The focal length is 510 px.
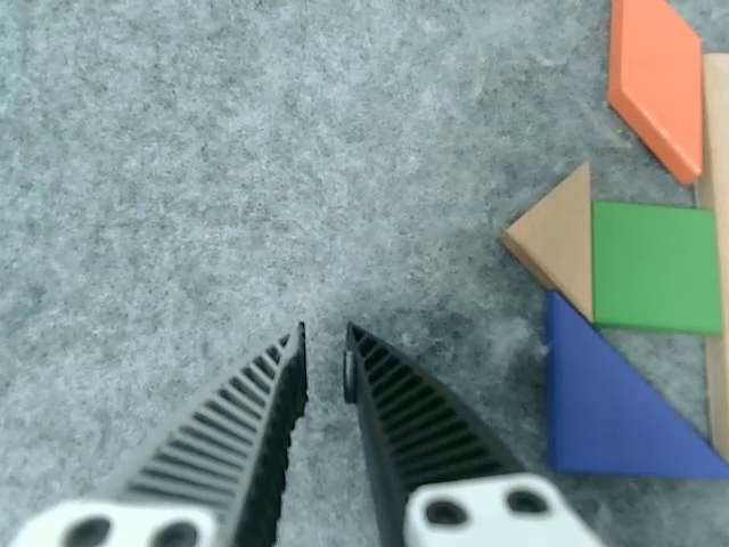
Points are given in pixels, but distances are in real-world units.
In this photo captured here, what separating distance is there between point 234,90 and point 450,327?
0.104 metres

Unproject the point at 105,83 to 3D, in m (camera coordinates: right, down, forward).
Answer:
(-0.085, -0.064, 0.171)

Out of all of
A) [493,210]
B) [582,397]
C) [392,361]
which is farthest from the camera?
[493,210]

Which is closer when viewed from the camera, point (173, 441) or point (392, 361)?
point (173, 441)

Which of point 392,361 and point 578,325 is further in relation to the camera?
point 578,325

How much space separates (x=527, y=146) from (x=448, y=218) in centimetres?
3.5

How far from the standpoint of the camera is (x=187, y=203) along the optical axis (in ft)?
0.531

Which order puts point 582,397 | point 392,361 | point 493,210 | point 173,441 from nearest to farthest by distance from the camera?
point 173,441 → point 392,361 → point 582,397 → point 493,210

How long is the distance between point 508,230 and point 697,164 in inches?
2.31

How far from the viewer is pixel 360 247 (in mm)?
157

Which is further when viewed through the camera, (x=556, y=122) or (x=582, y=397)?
(x=556, y=122)

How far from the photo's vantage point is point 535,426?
0.145 meters

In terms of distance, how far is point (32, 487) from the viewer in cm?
14.5

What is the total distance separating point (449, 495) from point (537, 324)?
0.088m

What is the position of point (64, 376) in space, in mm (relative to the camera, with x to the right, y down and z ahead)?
(-87, 29, 151)

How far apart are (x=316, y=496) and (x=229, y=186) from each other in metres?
0.096

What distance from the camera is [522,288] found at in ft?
0.502

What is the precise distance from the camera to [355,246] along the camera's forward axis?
0.157m

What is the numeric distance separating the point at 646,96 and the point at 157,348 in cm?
16.4

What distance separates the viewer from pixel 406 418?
0.097 meters

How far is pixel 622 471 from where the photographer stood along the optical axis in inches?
5.24

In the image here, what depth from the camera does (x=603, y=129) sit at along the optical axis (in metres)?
0.163

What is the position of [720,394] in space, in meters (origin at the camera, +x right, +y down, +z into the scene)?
(0.099, 0.033, 0.143)
